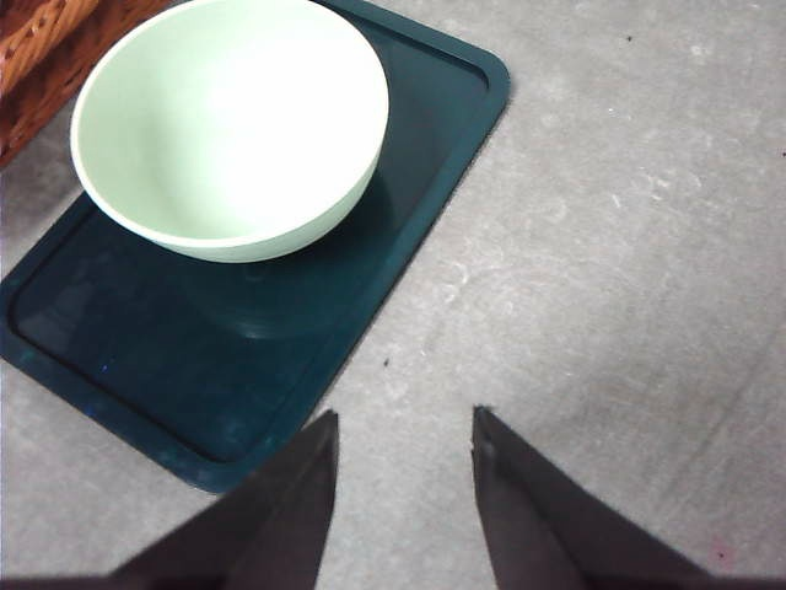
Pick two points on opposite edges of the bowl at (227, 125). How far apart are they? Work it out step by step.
Real span ≈ 13.0 cm
Opposite edges: (71, 130), (383, 130)
Apparent span = 383 - 71 = 312 px
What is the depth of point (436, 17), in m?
0.335
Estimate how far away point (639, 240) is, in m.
0.279
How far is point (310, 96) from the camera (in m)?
0.287
